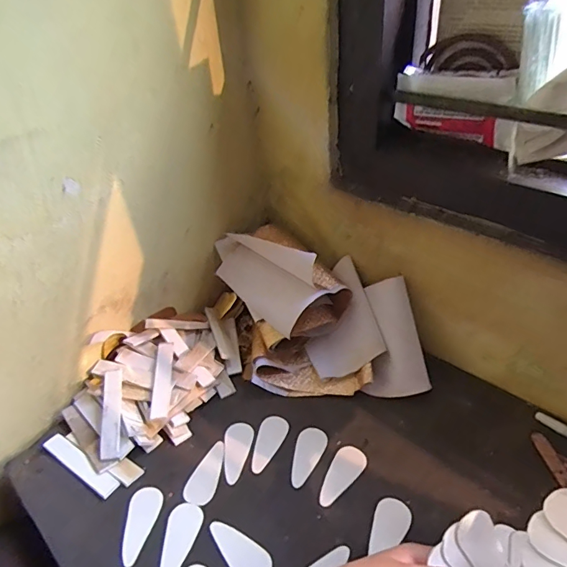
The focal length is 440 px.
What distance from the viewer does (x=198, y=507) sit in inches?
17.29

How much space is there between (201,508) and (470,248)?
39.3cm

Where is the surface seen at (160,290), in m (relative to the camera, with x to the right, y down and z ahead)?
(-0.164, 0.009, 0.586)

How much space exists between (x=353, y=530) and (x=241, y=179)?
0.45m

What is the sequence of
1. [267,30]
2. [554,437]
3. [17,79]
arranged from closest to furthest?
[17,79]
[554,437]
[267,30]

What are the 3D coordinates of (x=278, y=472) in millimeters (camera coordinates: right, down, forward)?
(-5, 200, 463)

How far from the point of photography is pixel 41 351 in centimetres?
49.6

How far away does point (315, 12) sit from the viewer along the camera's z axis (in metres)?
0.53

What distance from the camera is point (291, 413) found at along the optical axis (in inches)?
20.37

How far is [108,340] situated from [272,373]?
21.2 centimetres

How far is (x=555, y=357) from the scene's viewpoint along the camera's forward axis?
46.5cm

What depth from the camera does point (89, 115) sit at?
44.2cm

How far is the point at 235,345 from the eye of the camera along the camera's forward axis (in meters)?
0.60

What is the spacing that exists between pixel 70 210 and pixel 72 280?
81 millimetres

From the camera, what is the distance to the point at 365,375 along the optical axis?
0.53m

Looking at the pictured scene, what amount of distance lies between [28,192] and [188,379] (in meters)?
0.27

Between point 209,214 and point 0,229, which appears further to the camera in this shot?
point 209,214

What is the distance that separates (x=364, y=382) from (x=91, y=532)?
1.057 feet

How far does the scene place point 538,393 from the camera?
50.0 cm

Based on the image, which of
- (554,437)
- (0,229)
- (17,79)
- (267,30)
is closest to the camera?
(17,79)

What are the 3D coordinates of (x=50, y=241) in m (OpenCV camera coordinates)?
(-0.243, -0.044, 0.458)

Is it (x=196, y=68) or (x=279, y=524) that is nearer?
(x=279, y=524)

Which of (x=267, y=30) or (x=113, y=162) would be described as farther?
(x=267, y=30)
